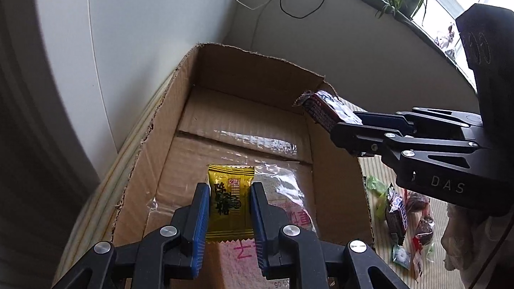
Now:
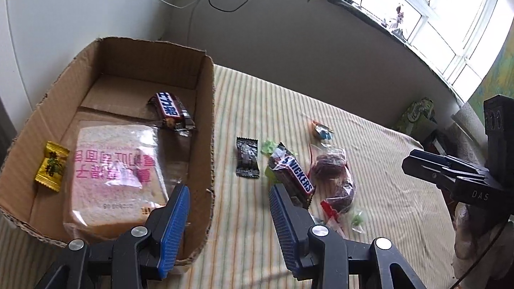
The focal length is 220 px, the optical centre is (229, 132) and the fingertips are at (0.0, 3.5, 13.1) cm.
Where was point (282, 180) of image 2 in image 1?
[391, 219]
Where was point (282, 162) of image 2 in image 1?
[394, 203]
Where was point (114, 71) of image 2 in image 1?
[210, 84]
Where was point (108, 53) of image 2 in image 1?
[205, 61]
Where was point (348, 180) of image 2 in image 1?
[430, 216]
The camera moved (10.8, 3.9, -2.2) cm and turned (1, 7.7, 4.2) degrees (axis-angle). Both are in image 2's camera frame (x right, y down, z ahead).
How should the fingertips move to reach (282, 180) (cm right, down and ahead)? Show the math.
Same point in image 1: (391, 219)
Lens distortion: too large to triangulate
Depth ≈ 23.0 cm
Right of the camera ≈ 5.7 cm
Down from the camera ≈ 5.2 cm
From the fingertips = (right, down, depth) − fingertips = (5.7, 5.2, 23.0) − (0.0, 3.5, 13.1) = (5.7, 1.7, 9.9) cm
Between the fingers? no
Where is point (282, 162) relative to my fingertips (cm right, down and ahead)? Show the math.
Same point in image 1: (394, 203)
Lens distortion: too large to triangulate
Depth ≈ 23.2 cm
Right of the camera ≈ 5.8 cm
Down from the camera ≈ 3.2 cm
From the fingertips = (right, down, depth) − fingertips = (5.8, 3.2, 23.2) − (0.0, 3.5, 13.1) = (5.8, -0.3, 10.1) cm
Between the fingers? no
